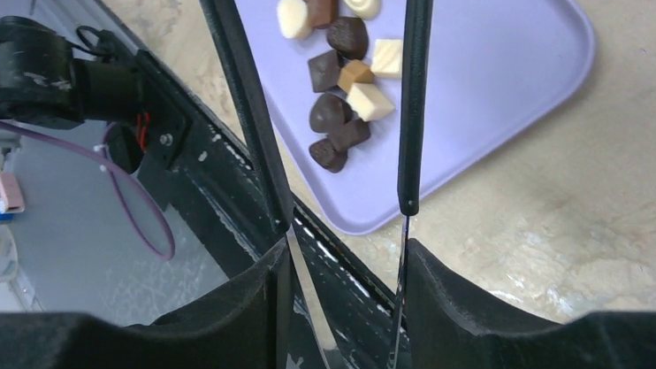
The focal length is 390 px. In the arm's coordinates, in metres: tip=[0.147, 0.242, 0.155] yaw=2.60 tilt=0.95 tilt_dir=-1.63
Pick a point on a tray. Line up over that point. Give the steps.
Tray: at (514, 42)
Going straight down, the gripper lands at: (463, 210)
Error right in the picture ≈ 0.032 m
Error up in the picture ≈ 0.108 m
Picture right, in the arm's axes = (cos(yaw), sin(yaw)) = (cos(2.60), sin(2.60)) = (-0.857, 0.516)
Picture up, in the arm's axes = (-sin(yaw), cos(yaw)) = (-0.516, -0.857)
Move = error right · picture right + error up · picture up = 0.032 · (-0.857, 0.516) + 0.108 · (-0.516, -0.857) = (-0.083, -0.076) m
New position = tip + move = (0.147, 0.242) + (-0.083, -0.076) = (0.064, 0.166) m
Distance to move = √((-0.083)² + (-0.076)²) = 0.113 m
Lined up already (within 0.02 m)? 0.113 ≥ 0.02, so no
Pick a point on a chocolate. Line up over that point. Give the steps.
Chocolate: at (347, 30)
Going straight down, the gripper lands at: (463, 210)
Error right in the picture ≈ -0.082 m
Error up in the picture ≈ 0.131 m
Picture right, in the arm's axes = (cos(yaw), sin(yaw)) = (cos(2.60), sin(2.60)) = (-0.857, 0.516)
Picture up, in the arm's axes = (-sin(yaw), cos(yaw)) = (-0.516, -0.857)
Move = error right · picture right + error up · picture up = -0.082 · (-0.857, 0.516) + 0.131 · (-0.516, -0.857) = (0.003, -0.155) m
New position = tip + move = (0.147, 0.242) + (0.003, -0.155) = (0.150, 0.087) m
Distance to move = √(0.003² + (-0.155)²) = 0.155 m
Lined up already (within 0.02 m)? 0.155 ≥ 0.02, so no
